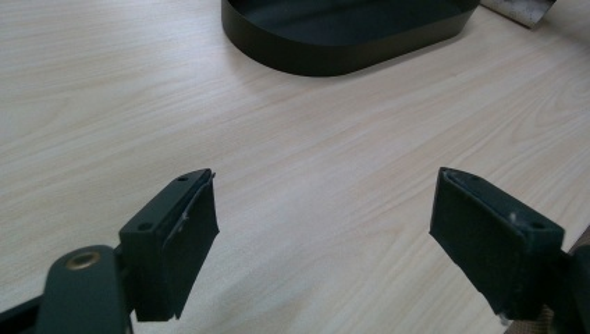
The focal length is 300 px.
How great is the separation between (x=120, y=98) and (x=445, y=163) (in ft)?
0.751

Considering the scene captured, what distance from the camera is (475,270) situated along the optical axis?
0.079 metres

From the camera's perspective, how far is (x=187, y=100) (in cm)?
20.9

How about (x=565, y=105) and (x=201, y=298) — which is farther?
(x=565, y=105)

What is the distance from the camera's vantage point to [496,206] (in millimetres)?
73

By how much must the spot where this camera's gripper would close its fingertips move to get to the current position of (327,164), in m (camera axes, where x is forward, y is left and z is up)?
(0.084, -0.012, 0.009)

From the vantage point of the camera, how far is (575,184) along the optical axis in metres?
0.223

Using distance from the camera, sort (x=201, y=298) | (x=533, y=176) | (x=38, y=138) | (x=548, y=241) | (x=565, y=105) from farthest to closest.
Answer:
(x=565, y=105) > (x=533, y=176) > (x=38, y=138) > (x=201, y=298) > (x=548, y=241)

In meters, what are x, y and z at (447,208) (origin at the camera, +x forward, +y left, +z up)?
(0.090, -0.046, -0.012)

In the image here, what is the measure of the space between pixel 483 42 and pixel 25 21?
1.383 ft

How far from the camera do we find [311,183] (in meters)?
0.187

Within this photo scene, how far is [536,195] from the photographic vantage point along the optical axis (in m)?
0.211

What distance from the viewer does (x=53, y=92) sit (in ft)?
0.639

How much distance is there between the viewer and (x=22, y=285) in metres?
0.133

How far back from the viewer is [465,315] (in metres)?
0.155

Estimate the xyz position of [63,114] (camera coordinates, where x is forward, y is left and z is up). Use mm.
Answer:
(186, 144, 33)

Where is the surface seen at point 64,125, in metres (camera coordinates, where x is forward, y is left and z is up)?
(0.182, 0.140, 0.025)

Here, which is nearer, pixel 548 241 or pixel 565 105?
pixel 548 241

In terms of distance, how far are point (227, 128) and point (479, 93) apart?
22.5 cm

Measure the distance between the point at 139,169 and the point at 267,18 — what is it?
0.187 m

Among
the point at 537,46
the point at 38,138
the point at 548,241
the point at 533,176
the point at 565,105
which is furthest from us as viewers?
the point at 537,46

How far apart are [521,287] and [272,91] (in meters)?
0.195

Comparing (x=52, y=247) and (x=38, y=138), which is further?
(x=38, y=138)

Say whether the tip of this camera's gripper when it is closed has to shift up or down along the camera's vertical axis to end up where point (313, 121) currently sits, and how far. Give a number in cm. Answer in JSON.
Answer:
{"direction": "up", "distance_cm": 4.0}

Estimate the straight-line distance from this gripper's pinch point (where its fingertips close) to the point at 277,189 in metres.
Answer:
0.070

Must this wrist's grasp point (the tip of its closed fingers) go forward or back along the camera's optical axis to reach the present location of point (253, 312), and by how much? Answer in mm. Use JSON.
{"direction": "forward", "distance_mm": 27}

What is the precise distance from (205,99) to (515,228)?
195 millimetres
